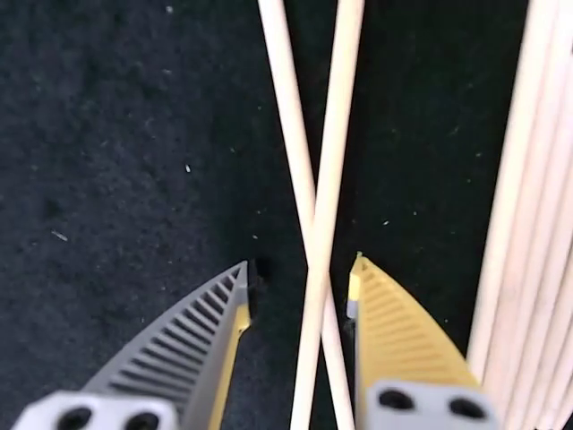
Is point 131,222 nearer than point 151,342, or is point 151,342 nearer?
point 151,342

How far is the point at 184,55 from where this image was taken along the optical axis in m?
0.104

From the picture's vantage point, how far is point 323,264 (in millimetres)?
113

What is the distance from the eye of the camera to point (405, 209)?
0.381 feet

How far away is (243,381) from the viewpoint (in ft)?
0.447

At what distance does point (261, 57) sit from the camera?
103 mm

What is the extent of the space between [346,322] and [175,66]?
0.296 feet

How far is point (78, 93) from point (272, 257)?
2.72 inches

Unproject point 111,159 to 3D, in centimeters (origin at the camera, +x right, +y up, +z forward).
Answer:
(-4.5, 1.4, 11.2)

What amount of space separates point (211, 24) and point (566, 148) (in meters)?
0.098

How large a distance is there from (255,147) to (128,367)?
0.061m

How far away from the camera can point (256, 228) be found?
0.389ft

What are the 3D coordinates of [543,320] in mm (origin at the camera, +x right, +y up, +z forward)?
(82, -34, 125)

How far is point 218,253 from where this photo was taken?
12.1cm

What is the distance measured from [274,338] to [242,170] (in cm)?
5.6

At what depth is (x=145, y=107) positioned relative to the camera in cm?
10.8

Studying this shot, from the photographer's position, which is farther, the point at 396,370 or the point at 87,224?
the point at 87,224

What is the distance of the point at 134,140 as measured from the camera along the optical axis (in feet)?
0.363

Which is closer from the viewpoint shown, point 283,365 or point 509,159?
point 509,159

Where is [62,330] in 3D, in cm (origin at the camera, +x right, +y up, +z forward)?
(-6.8, -3.8, 13.0)

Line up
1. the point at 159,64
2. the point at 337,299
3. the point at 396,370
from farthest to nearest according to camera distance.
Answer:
the point at 337,299
the point at 159,64
the point at 396,370

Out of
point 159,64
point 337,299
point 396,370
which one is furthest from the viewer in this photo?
point 337,299
